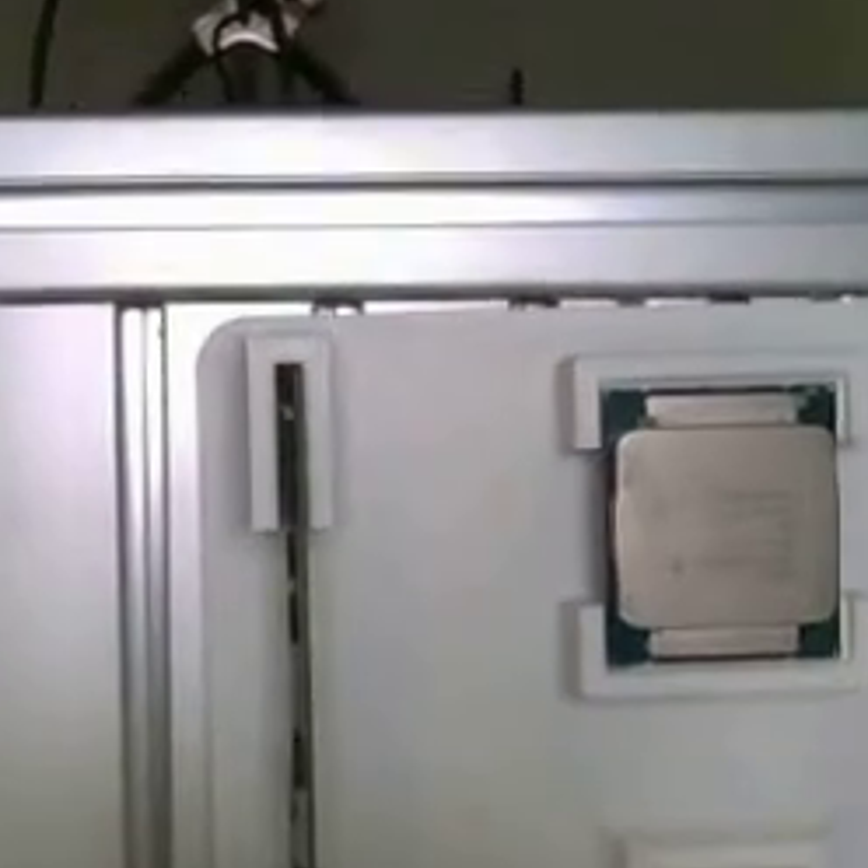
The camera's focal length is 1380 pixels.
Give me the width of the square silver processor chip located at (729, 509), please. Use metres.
0.042
